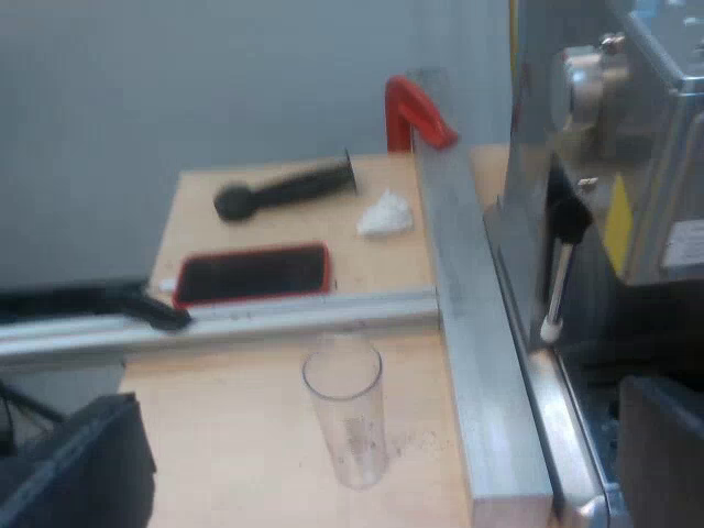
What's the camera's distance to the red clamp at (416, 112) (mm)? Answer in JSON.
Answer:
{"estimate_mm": 708}
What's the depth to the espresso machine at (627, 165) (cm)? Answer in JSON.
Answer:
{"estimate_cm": 28.2}
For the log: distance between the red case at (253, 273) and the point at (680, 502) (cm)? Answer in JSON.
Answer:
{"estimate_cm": 55.9}
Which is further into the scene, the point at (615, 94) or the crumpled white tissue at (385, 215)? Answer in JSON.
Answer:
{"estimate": "crumpled white tissue at (385, 215)"}
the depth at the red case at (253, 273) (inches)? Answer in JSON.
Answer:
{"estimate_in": 25.0}
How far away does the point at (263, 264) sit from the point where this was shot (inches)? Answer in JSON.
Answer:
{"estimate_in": 25.3}
